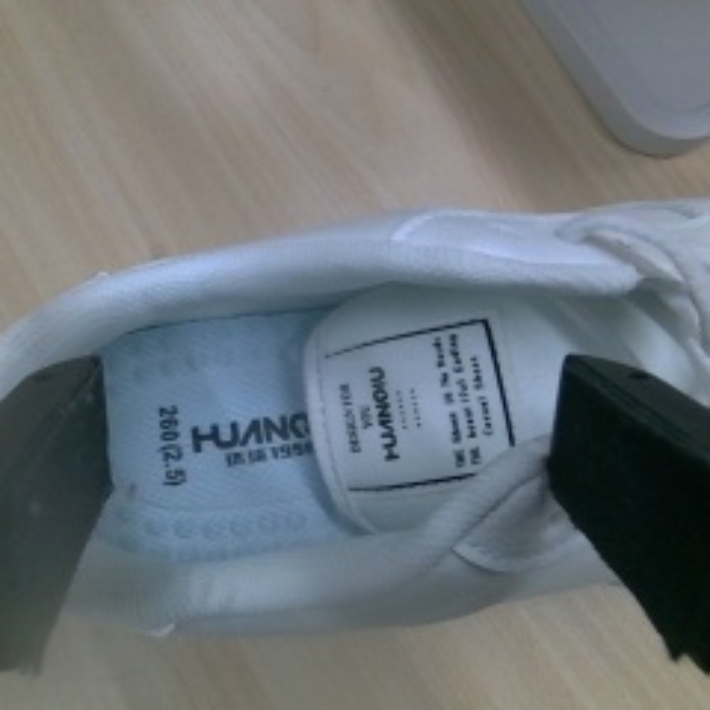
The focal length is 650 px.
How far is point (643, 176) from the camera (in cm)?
22.0
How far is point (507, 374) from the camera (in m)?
0.144
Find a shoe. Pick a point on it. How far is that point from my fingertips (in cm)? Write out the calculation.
Where the fingertips would meet: pixel (322, 392), depth ≈ 11.2 cm
Shoe: pixel (329, 359), depth ≈ 15.3 cm
Forward = object depth - fingertip depth = 15.3 - 11.2 = 4.1 cm
Right of the fingertips ≈ 0.5 cm
Down from the fingertips ≈ -0.5 cm
Distance = √(forward² + right² + down²) = √(4.1² + 0.5² + (-0.5)²) = 4.2 cm
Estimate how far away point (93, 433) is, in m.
0.094
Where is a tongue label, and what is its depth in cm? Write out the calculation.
Pixel: (412, 391)
Edge pixels: (329, 424), (504, 392)
Size in the image = √((504 - 329)² + (424 - 392)²) = 178 px
True size ≈ 4.0 cm
Depth = focal length · true size / size in the image = 650 · 4.0 / 178 = 14.6 cm
